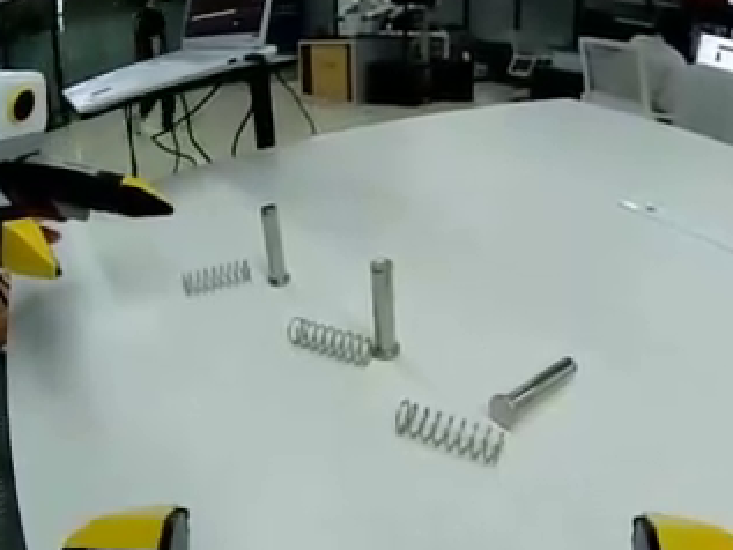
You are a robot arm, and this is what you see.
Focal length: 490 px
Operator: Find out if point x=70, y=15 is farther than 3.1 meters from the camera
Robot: Yes.
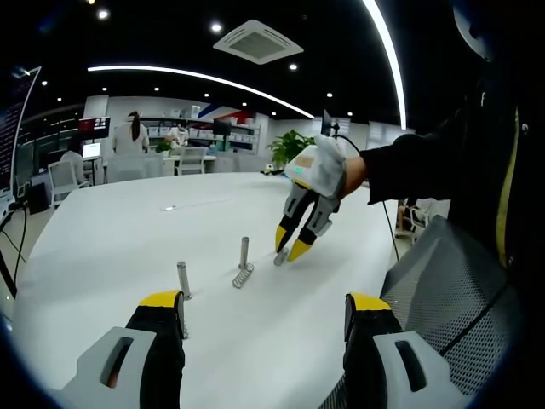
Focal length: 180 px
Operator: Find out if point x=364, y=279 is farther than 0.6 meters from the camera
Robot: No.
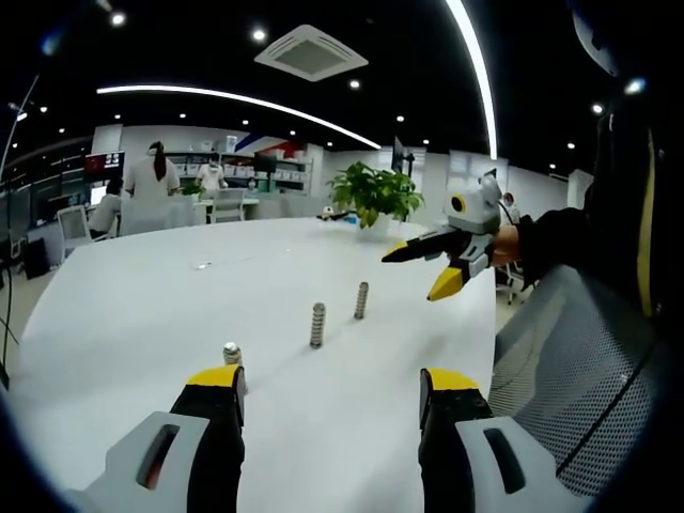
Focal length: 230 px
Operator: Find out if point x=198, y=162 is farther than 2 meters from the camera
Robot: Yes.
